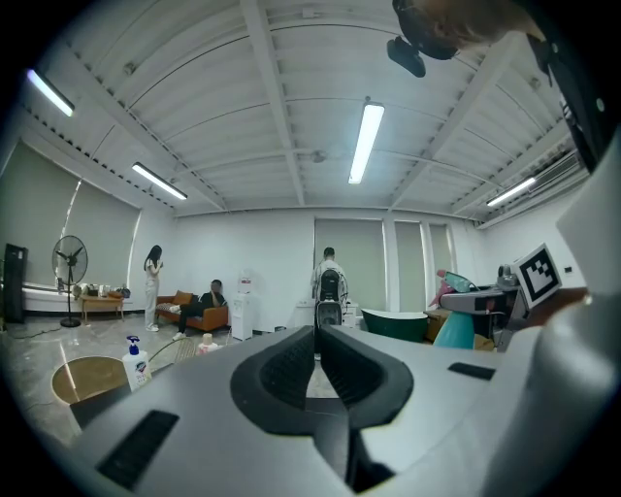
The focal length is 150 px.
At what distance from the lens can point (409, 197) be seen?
2.620 meters

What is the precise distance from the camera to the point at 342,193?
108.47 inches

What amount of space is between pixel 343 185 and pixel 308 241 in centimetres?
127.3

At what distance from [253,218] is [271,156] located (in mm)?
1569

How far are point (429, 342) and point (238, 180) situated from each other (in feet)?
14.675

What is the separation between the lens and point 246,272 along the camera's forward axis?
261.7cm

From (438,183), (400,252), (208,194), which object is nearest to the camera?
(438,183)

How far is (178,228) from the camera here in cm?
311.6

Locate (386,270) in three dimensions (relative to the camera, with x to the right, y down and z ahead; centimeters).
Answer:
(153.7, 42.4, 281.8)

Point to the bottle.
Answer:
(137, 368)

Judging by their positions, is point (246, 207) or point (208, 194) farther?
point (246, 207)

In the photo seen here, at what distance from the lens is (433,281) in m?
2.626

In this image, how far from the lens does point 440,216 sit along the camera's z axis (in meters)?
2.908

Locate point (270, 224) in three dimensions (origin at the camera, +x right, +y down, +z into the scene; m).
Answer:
(-0.897, -0.539, 3.045)

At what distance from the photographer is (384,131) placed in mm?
1337

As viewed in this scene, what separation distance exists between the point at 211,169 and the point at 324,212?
229.5 cm

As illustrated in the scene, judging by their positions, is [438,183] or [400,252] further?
[400,252]

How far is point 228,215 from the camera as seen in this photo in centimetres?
312.1
